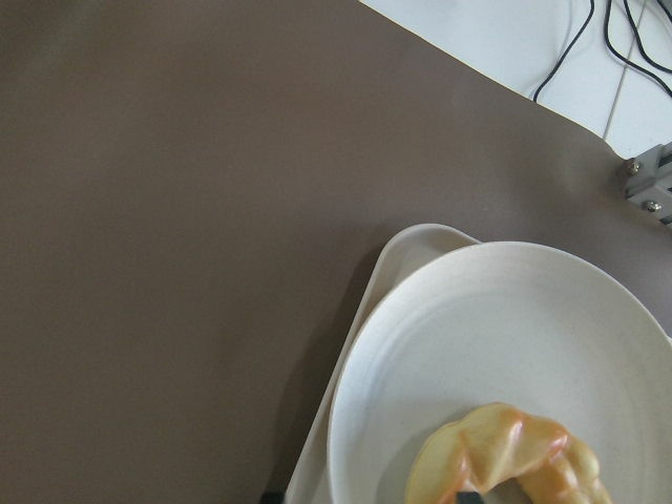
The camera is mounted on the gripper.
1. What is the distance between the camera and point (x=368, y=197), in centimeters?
27.3 cm
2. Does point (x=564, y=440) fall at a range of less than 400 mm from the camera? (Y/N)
Y
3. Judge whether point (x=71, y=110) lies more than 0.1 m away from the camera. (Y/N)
Y
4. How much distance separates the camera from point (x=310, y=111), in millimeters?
279 mm
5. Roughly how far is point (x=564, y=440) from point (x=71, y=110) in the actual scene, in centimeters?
28.5 cm
